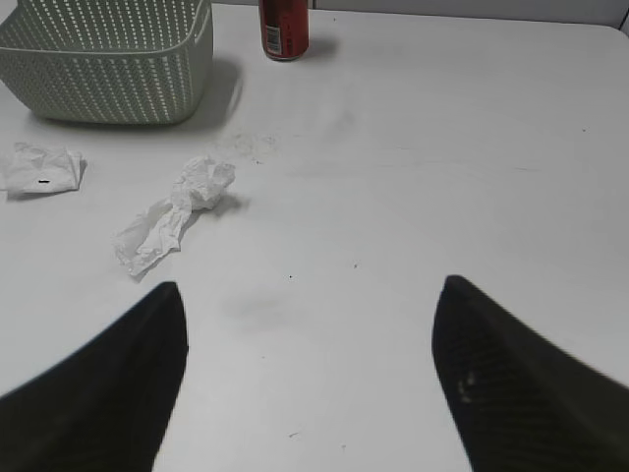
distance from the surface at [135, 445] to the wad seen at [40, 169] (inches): 16.6
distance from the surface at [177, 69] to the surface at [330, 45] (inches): 9.3
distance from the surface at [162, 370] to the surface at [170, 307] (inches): 0.5
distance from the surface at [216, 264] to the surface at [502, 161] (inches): 11.1
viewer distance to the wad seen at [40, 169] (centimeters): 44.0
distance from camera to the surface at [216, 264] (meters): 0.384
